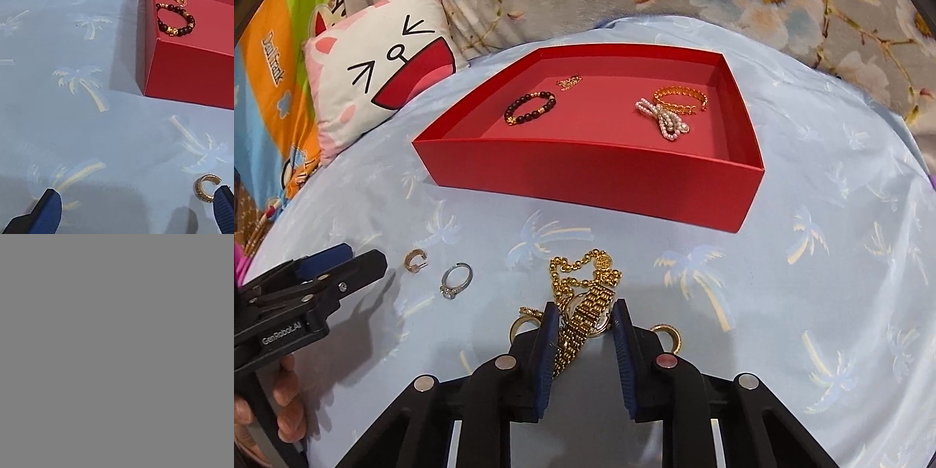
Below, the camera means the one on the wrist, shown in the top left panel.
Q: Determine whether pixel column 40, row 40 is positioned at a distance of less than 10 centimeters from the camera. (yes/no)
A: No
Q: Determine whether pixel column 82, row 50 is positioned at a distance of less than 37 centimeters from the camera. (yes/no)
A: Yes
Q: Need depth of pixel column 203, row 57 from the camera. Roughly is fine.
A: Around 16 centimeters.
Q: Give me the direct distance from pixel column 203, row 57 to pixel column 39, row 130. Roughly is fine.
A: That's roughly 11 centimeters.
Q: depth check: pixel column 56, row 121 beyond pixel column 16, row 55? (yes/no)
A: No
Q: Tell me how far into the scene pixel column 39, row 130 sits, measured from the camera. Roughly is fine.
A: Around 16 centimeters.
